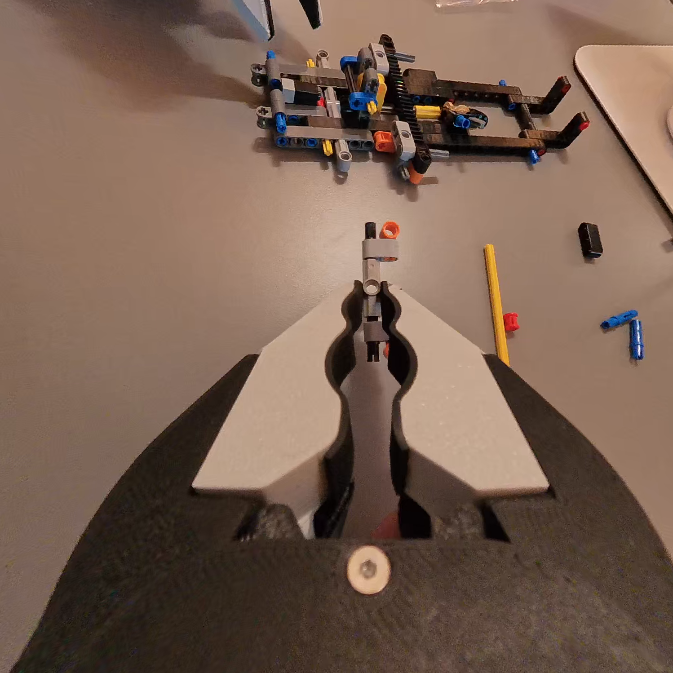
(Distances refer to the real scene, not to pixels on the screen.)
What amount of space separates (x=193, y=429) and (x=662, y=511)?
0.211 metres

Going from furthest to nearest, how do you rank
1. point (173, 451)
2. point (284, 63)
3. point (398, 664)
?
1. point (284, 63)
2. point (173, 451)
3. point (398, 664)

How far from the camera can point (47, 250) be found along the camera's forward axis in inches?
6.59

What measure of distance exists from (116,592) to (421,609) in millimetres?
42

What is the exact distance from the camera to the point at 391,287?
124 millimetres

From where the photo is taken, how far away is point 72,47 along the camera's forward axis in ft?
0.668

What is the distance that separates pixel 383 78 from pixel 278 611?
9.08 inches

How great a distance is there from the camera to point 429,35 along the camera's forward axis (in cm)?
25.1

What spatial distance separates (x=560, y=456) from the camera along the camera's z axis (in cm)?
6.6

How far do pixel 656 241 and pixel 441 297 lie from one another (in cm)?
16.5

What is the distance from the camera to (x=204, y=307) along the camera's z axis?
0.550 ft

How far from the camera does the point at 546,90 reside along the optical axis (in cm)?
25.0

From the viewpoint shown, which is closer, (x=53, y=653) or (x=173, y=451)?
(x=53, y=653)

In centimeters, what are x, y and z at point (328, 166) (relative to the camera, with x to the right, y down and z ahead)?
(-0.3, -9.6, 20.1)

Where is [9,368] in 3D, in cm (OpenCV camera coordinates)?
(-12.1, 1.2, 15.1)

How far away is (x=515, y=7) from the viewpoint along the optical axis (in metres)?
0.280

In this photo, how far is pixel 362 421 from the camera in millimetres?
159

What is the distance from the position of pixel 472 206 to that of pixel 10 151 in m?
0.232

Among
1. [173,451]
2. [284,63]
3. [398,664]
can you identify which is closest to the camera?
[398,664]

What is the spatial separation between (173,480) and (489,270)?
0.574 feet

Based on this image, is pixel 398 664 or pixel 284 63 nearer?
pixel 398 664

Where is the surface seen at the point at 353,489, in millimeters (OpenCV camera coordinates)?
(8, 62, 150)

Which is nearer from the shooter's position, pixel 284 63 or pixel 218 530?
pixel 218 530
